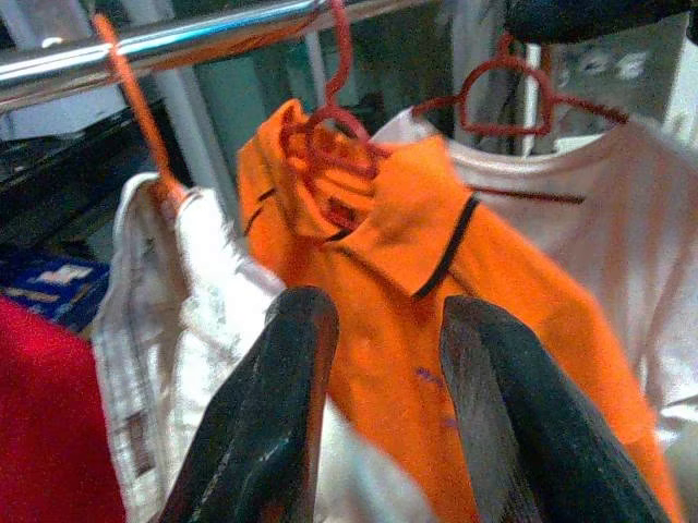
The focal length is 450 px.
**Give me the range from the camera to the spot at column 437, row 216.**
24.3 cm.

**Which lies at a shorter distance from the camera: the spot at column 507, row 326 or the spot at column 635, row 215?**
The spot at column 507, row 326.

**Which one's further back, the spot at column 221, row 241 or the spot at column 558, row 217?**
The spot at column 558, row 217.

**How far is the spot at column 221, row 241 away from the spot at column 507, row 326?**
15.4 cm.

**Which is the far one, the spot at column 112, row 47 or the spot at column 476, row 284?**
The spot at column 476, row 284.

